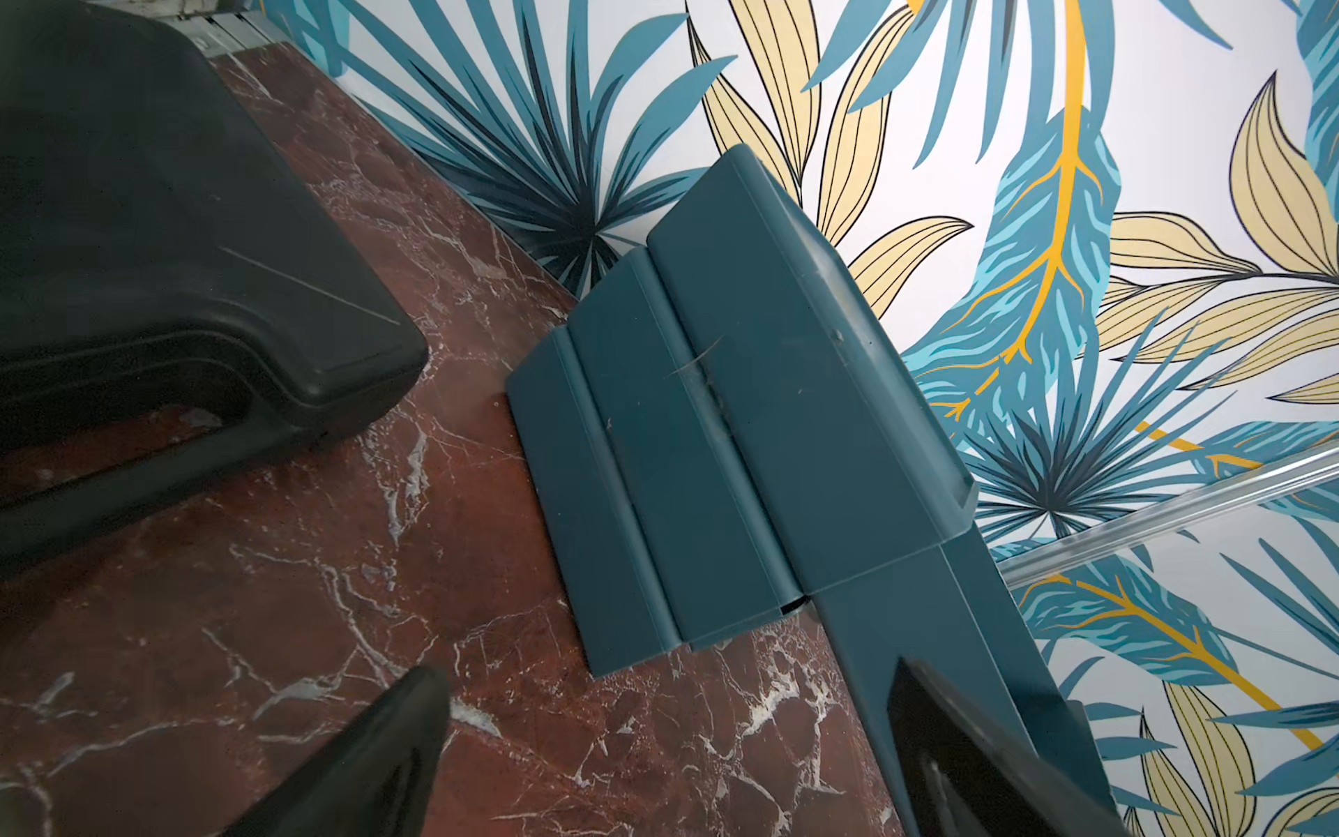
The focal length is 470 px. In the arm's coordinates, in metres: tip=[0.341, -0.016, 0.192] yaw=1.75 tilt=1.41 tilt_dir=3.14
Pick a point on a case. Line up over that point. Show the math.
Case: at (144, 217)
Where the gripper would land: (309, 825)
Error right in the image ≈ -0.157 m
Error up in the image ≈ 0.133 m
Image right, in the arm's axes = (cos(yaw), sin(yaw)) = (cos(1.75), sin(1.75)) = (-0.178, 0.984)
Image up, in the arm's axes = (-sin(yaw), cos(yaw)) = (-0.984, -0.178)
Move = error right * image right + error up * image up = -0.157 * (-0.178, 0.984) + 0.133 * (-0.984, -0.178) = (-0.103, -0.178) m
Goal = tip + move = (0.341, -0.016) + (-0.103, -0.178) = (0.238, -0.194) m
Distance to move = sqrt((-0.103)^2 + (-0.178)^2) = 0.206 m
Already lined up (within 0.02 m)? 0.206 >= 0.02, so no
